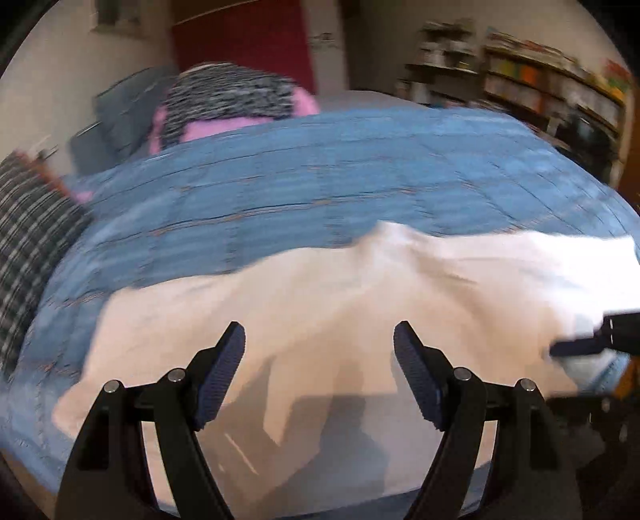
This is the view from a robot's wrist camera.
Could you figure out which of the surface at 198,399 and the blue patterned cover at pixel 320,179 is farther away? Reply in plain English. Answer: Probably the blue patterned cover at pixel 320,179.
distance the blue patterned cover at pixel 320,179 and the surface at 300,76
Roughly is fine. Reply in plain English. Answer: Best guess: 3.28 metres.
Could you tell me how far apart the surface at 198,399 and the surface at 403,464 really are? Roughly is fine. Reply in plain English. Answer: The distance is about 0.13 metres.
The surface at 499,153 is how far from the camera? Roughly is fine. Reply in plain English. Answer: About 0.45 metres from the camera.
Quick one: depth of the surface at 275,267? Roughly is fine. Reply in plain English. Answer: 0.21 metres from the camera.
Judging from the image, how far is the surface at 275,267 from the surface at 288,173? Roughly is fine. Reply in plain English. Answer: Looks like 0.27 metres.
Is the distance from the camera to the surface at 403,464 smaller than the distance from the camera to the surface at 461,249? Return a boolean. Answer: true
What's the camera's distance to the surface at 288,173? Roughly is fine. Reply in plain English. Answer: 0.43 metres from the camera.
